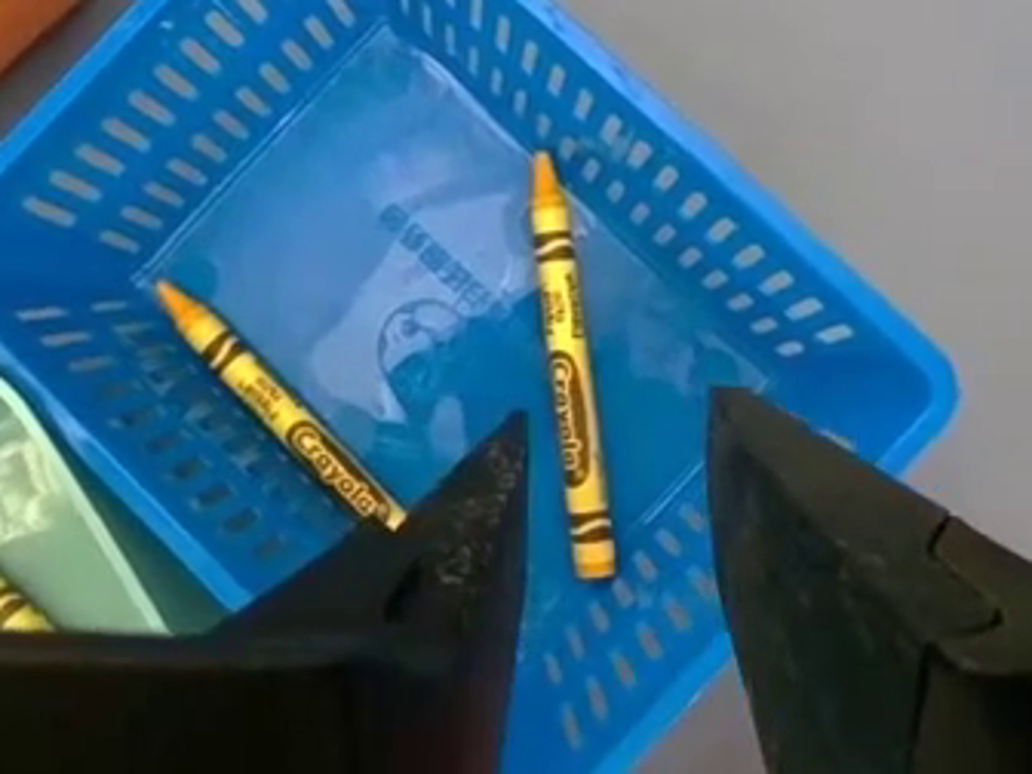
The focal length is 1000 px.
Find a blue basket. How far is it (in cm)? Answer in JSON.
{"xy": [268, 155], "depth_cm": 22.8}
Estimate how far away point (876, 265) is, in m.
0.222
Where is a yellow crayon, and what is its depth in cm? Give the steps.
Location: (563, 317)
Edge pixels: (542, 154), (597, 577)
Apparent size = sqrt((597 - 542)^2 + (577 - 154)^2) = 427 px
Physical size ≈ 9.2 cm
Depth = focal length * physical size / apparent size = 1000 * 9.2 / 427 = 21.5 cm
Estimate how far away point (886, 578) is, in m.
0.065
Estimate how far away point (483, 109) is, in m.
0.227
